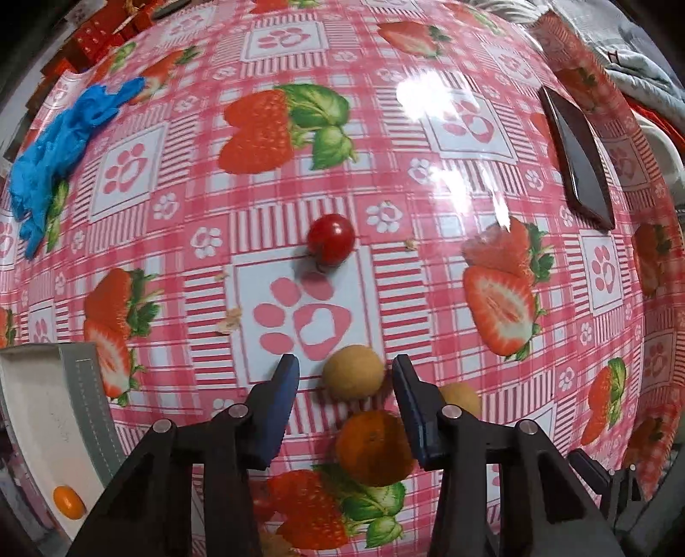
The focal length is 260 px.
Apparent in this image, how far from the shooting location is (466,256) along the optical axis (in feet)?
0.456

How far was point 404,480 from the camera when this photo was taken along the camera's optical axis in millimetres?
125

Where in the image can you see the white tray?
[43, 411]

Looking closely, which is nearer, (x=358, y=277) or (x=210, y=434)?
(x=210, y=434)

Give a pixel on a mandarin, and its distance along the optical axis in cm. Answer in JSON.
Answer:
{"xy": [373, 448], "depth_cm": 9.7}

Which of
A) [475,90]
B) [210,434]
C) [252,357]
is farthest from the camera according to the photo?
[475,90]

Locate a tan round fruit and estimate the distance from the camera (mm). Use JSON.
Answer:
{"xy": [353, 373], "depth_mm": 107}

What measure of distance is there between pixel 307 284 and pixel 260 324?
0.104 feet

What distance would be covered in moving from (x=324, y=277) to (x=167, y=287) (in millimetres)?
91

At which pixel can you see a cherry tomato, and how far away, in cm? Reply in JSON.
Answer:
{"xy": [331, 240], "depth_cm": 11.5}

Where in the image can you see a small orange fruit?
(67, 502)

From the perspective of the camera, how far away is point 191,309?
0.126 m

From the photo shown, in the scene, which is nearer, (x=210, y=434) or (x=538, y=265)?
(x=210, y=434)

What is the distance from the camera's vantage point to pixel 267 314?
12.9 cm

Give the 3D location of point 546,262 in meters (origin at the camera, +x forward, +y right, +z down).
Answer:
(0.143, 0.139, -0.021)

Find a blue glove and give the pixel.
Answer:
(55,142)

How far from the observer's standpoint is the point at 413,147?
144mm

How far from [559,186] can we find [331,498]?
281 mm

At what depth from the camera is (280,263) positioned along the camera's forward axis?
0.432 feet

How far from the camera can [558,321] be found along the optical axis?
141 millimetres

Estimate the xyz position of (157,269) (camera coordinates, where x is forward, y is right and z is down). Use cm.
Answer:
(12.6, -10.9, -1.4)

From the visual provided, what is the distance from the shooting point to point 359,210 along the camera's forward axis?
13.7 cm

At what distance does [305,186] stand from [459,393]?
0.439 ft
